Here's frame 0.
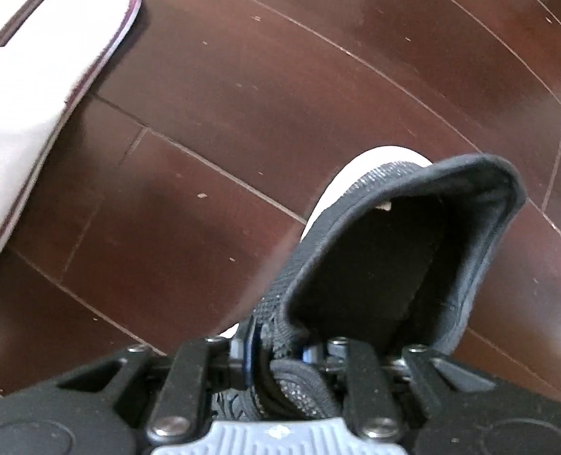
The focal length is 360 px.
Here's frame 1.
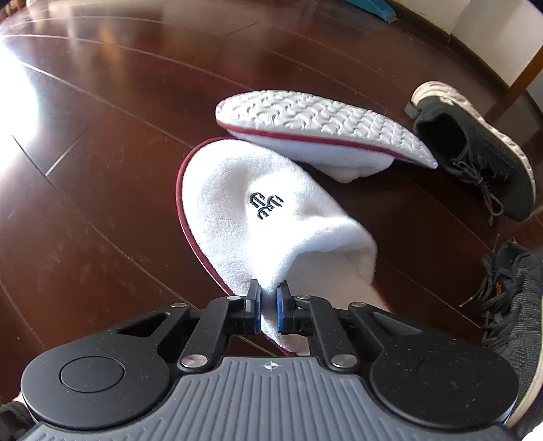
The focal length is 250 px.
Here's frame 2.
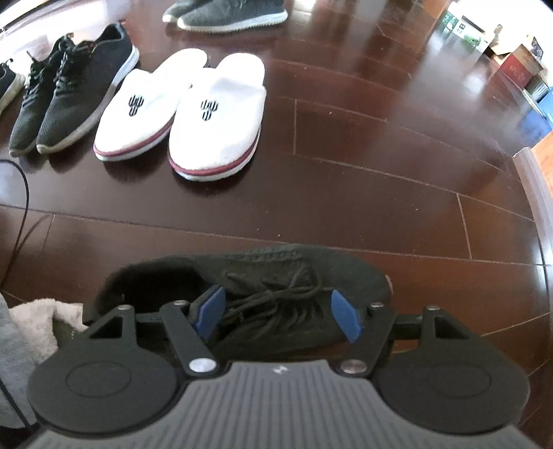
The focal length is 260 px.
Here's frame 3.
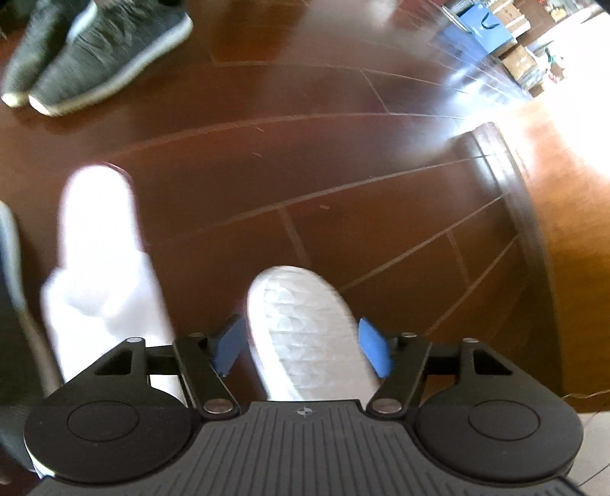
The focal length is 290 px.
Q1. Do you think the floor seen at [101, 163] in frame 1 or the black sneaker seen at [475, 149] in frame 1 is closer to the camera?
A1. The floor.

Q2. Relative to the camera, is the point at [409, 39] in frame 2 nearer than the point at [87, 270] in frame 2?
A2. No.

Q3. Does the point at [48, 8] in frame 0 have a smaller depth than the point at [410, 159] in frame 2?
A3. Yes.

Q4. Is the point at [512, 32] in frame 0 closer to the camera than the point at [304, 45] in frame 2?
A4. Yes.

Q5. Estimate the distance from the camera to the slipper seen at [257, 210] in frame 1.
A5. Approximately 0.169 meters.

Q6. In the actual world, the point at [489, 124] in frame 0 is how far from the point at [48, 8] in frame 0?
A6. Approximately 0.390 meters.

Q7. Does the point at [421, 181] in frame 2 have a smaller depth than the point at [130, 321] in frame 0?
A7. No.

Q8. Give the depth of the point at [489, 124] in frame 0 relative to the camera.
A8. Approximately 0.248 meters.

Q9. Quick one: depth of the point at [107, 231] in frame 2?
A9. Approximately 0.236 meters.

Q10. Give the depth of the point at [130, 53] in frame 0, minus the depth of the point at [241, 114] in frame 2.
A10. -0.051 meters.

